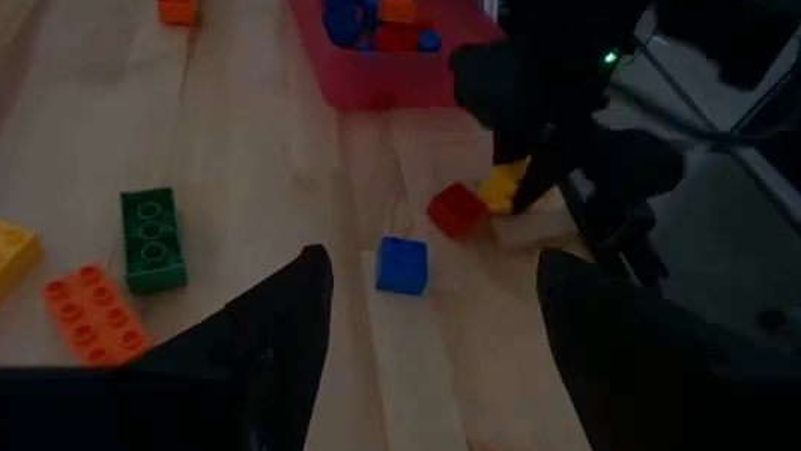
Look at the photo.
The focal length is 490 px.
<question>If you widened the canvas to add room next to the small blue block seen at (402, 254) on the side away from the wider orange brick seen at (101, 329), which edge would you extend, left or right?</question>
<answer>Right.</answer>
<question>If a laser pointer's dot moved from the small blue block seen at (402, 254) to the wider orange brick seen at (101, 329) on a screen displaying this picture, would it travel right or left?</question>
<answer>Left.</answer>
